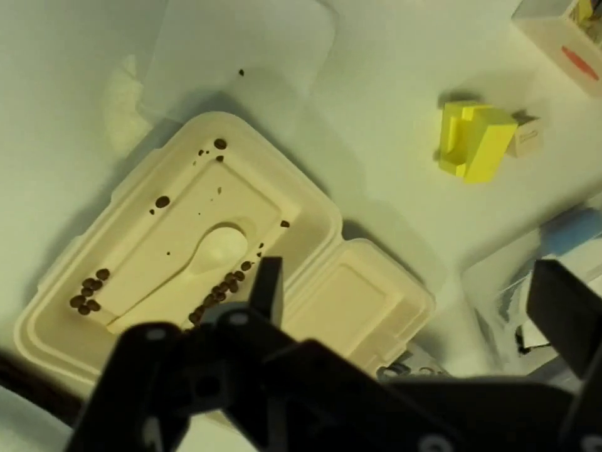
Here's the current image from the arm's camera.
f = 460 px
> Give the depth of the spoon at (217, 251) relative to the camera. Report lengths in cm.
Approximately 41.2 centimetres.
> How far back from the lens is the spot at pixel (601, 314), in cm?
Looks like 12.1 centimetres.
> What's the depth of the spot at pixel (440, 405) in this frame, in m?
The depth is 0.087 metres.
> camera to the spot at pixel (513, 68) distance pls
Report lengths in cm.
42.8 centimetres.
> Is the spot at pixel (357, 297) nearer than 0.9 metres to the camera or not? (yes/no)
Yes.
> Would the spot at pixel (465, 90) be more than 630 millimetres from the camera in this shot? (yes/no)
No.
